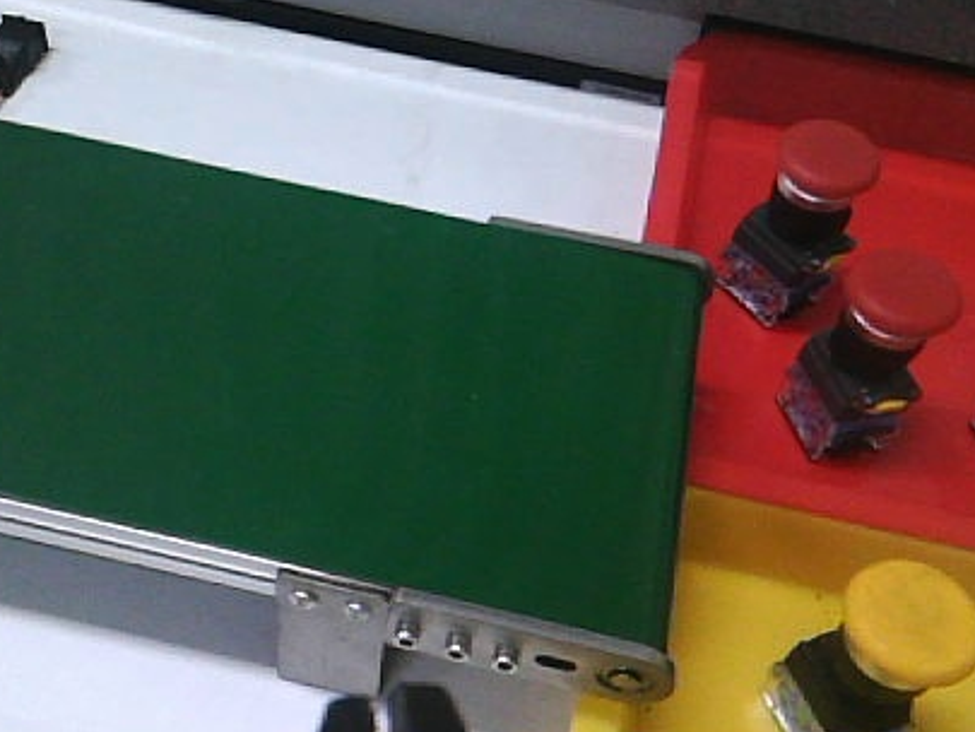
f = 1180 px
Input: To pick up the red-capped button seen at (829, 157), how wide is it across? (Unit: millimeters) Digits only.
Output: 34
